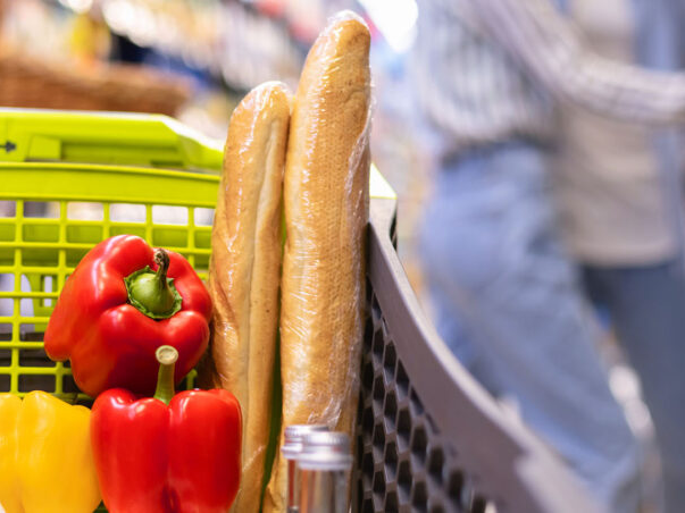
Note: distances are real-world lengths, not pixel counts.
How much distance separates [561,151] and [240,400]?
4.51 ft

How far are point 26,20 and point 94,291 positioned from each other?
2313 mm

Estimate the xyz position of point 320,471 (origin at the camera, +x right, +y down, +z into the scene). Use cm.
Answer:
(-2, 15, 72)

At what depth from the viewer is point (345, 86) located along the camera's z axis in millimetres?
1120

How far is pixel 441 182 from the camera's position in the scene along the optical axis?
2234mm

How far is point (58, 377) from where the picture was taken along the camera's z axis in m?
1.12

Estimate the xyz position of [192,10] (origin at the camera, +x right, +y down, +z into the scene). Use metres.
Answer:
(-0.67, -1.09, 4.61)

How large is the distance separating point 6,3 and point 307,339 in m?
2.25

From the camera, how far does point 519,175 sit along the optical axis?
206 cm

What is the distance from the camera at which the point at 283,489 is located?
1038 millimetres

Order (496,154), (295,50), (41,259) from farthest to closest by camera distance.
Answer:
(295,50)
(496,154)
(41,259)

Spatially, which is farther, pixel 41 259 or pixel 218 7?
pixel 218 7

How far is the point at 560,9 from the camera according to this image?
216 cm

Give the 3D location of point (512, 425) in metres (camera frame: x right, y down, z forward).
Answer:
(0.11, 0.10, 0.66)

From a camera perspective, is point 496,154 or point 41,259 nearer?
point 41,259

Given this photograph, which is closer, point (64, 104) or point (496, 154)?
point (496, 154)

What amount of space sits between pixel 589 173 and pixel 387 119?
4.72 metres

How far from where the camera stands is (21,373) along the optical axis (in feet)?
3.77

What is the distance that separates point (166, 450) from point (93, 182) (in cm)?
34

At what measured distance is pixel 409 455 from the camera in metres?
0.83

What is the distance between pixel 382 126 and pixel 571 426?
188 inches

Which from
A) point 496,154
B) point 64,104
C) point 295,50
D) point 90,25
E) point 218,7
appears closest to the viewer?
point 496,154

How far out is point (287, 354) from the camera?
1069 mm
